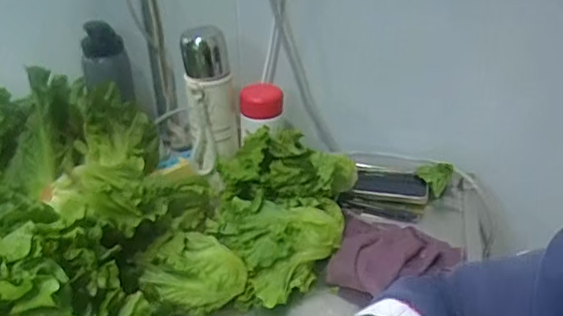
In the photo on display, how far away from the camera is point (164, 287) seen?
59.3 centimetres

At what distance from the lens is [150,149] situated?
847 mm

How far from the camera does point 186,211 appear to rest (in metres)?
0.79

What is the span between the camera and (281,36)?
834 millimetres

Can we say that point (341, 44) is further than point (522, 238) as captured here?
No

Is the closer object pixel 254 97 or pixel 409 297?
pixel 409 297

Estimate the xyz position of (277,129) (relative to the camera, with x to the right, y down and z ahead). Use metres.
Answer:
(-0.006, -0.042, 0.793)

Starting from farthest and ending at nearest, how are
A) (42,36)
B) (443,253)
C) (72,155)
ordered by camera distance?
(42,36)
(72,155)
(443,253)

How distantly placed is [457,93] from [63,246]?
1.803ft

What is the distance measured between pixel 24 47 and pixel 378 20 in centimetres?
72.0

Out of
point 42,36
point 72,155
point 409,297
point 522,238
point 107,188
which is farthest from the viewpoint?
point 522,238

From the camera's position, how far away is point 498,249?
876 mm

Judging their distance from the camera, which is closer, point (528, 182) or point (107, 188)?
point (107, 188)

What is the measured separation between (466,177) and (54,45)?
76.0 cm

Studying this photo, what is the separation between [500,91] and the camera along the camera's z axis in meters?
0.75

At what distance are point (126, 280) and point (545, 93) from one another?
0.61m

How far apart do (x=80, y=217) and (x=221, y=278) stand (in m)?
0.18

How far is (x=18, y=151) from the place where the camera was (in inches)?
25.91

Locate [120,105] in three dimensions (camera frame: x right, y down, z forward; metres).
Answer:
(-0.250, -0.082, 0.828)

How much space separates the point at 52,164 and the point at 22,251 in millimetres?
242

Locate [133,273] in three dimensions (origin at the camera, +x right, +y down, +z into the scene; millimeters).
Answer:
(-162, 127, 581)

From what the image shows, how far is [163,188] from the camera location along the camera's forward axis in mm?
739

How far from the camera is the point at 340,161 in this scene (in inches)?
30.69
